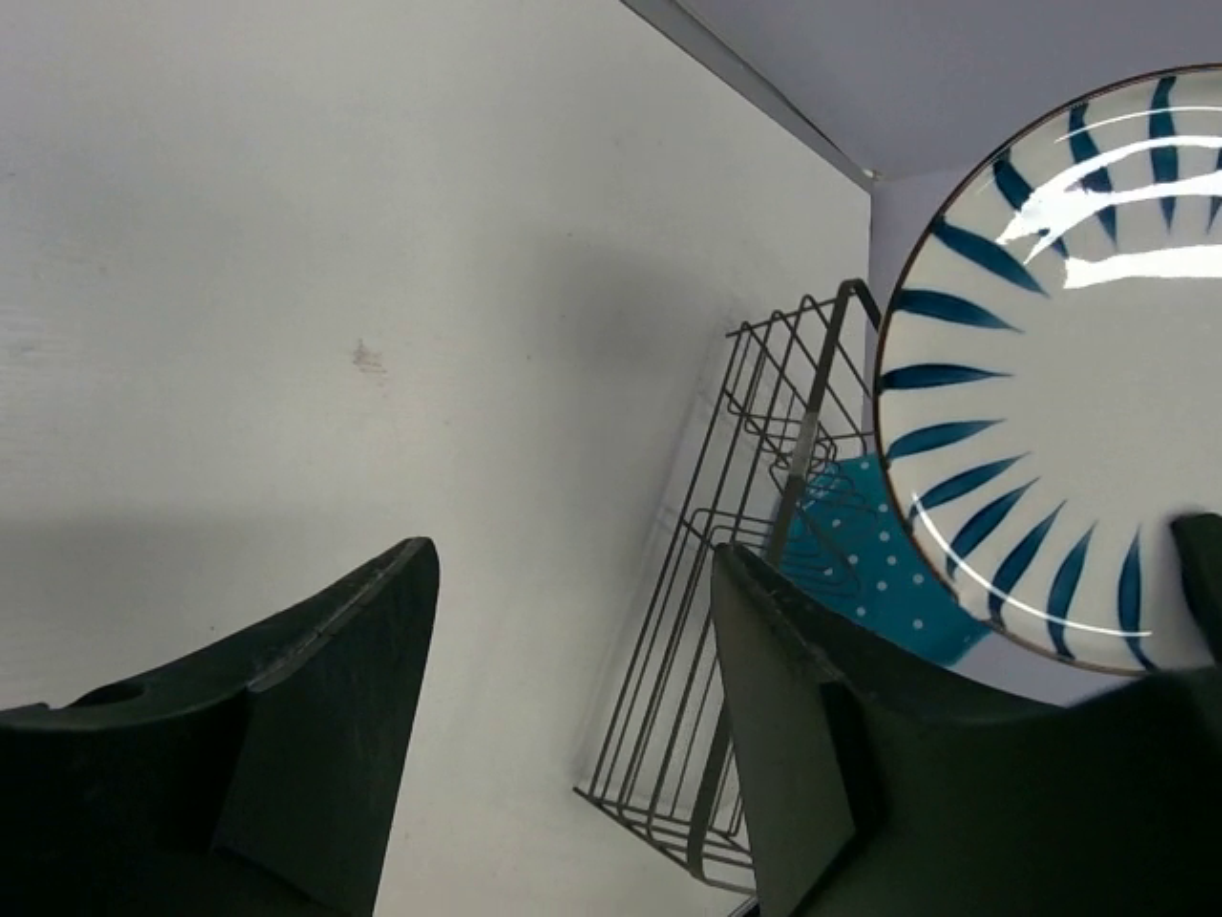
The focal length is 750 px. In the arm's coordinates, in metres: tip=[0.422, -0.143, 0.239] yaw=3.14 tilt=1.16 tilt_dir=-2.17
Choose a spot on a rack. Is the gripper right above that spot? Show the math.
Rack: pixel (797, 459)
Where the gripper would land: (146, 505)
Offset right in the image ≈ 0.325 m
Offset up in the image ≈ 0.018 m
Image right, in the arm's axes = (cos(yaw), sin(yaw)) = (cos(3.14), sin(3.14)) = (-1.000, 0.002)
Image up, in the arm's axes = (-sin(yaw), cos(yaw)) = (-0.002, -1.000)
Move = offset right × image right + offset up × image up = 0.325 × (-1.000, 0.002) + 0.018 × (-0.002, -1.000) = (-0.325, -0.017) m
Target = tip + move = (0.422, -0.143) + (-0.325, -0.017) = (0.097, -0.160) m
Distance to move = √((-0.325)² + (-0.017)²) = 0.325 m
Lined up (within 0.02 m)? 0.325 ≥ 0.02, so no
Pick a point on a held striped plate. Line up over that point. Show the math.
Held striped plate: pixel (1060, 383)
Where the gripper would land: (146, 505)
Offset right in the image ≈ 0.175 m
Offset up in the image ≈ 0.044 m
Image right, in the arm's axes = (cos(yaw), sin(yaw)) = (cos(3.14), sin(3.14)) = (-1.000, 0.002)
Image up, in the arm's axes = (-sin(yaw), cos(yaw)) = (-0.002, -1.000)
Move = offset right × image right + offset up × image up = 0.175 × (-1.000, 0.002) + 0.044 × (-0.002, -1.000) = (-0.175, -0.044) m
Target = tip + move = (0.422, -0.143) + (-0.175, -0.044) = (0.247, -0.187) m
Distance to move = √((-0.175)² + (-0.044)²) = 0.180 m
Already lined up (within 0.02 m)? 0.180 ≥ 0.02, so no
